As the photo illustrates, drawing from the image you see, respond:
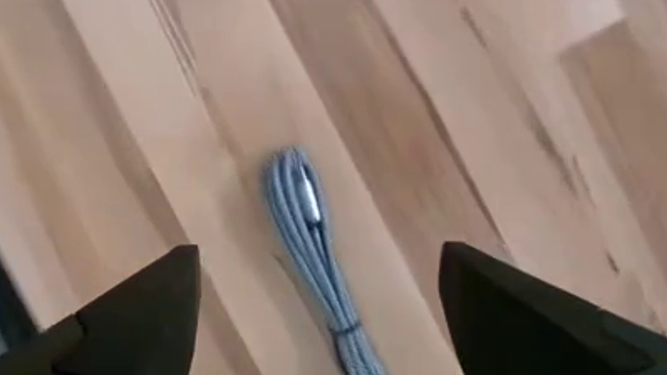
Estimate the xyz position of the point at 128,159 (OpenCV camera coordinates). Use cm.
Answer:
(-10.4, -1.4, 26.5)

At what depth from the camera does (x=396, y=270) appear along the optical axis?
27.0 cm

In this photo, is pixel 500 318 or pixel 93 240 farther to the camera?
pixel 93 240

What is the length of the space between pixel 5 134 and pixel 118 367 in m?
0.25

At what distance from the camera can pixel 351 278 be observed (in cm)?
27.2

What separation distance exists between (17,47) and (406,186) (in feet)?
0.68

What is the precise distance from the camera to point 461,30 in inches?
9.92

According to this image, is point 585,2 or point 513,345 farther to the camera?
point 585,2

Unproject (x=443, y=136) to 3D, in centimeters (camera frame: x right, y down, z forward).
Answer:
(5.0, -2.4, 26.0)

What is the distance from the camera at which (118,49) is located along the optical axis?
0.26 meters

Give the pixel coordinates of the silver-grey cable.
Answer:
(327, 295)

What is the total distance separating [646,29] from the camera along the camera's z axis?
0.25 m

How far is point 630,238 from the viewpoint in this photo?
0.27 m

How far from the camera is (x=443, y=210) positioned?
0.27 meters

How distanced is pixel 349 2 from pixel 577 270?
0.17m

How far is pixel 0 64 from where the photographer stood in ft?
0.85

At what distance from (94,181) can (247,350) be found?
0.12 metres
